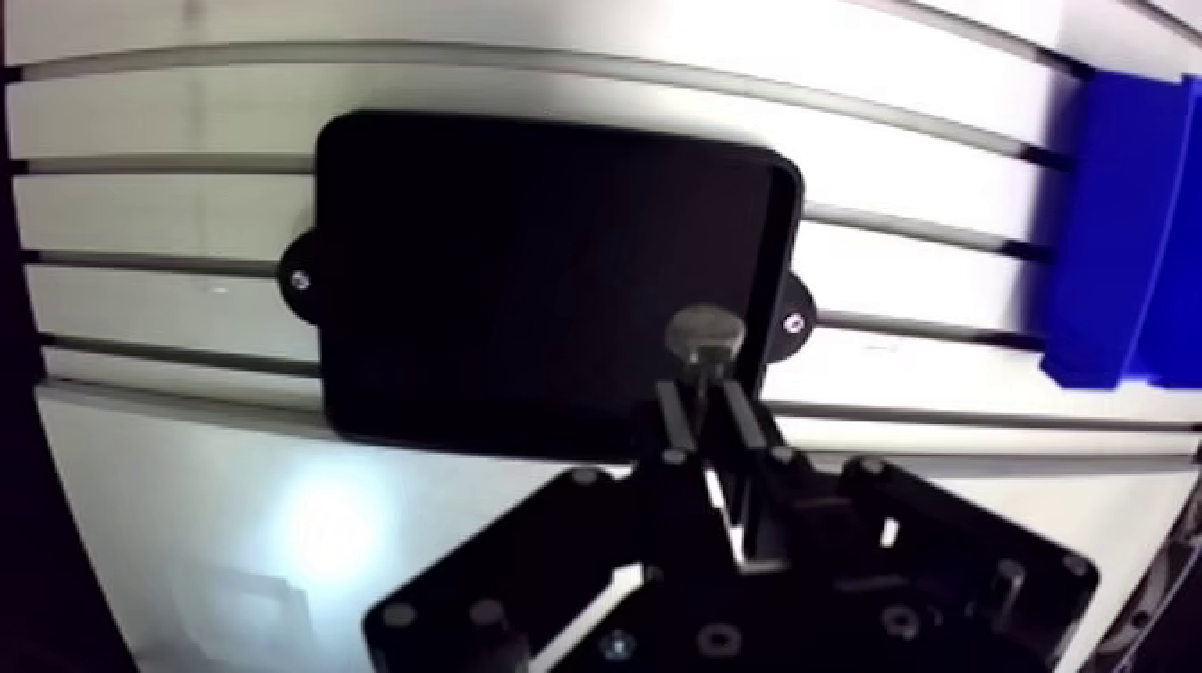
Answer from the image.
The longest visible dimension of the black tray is 23.2 centimetres.
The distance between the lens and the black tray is 28.5 centimetres.
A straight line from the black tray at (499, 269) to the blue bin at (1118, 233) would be 29.1 centimetres long.
